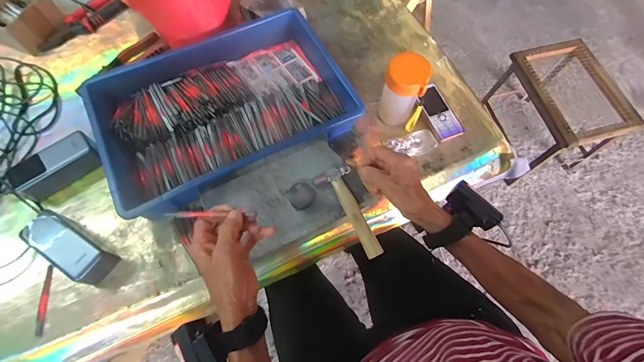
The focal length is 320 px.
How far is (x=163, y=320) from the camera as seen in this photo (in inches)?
19.47

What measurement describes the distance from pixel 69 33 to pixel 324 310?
799mm

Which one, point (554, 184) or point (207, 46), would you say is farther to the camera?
point (554, 184)

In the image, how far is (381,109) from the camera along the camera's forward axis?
2.052ft

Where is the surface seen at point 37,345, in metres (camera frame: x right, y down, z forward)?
(-0.411, 0.237, 0.463)

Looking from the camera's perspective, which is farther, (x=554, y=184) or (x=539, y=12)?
(x=539, y=12)

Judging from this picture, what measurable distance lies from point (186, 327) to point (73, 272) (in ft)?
0.81

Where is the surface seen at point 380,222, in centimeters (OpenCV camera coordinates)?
(10.4, 7.4, 57.4)

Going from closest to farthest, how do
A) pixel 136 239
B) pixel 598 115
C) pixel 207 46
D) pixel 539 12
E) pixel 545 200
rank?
1. pixel 136 239
2. pixel 207 46
3. pixel 545 200
4. pixel 598 115
5. pixel 539 12

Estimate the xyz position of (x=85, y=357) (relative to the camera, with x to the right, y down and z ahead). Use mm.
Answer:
(-352, 263, 479)

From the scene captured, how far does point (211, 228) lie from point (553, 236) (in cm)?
115.7

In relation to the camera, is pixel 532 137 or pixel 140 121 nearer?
pixel 140 121

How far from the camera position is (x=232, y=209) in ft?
1.21

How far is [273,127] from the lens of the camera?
1.890 ft

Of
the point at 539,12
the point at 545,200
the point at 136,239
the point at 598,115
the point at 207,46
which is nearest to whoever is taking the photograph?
the point at 136,239

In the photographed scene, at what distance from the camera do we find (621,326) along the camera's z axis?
28.7 centimetres

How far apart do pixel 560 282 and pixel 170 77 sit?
4.061 ft

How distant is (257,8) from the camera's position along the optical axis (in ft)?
2.24

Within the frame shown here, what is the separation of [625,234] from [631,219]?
0.225 feet

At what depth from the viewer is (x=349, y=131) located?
2.023ft

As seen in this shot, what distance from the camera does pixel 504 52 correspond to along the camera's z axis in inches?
55.41

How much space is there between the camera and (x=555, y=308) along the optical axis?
14.51 inches

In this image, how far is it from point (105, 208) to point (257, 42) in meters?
0.43
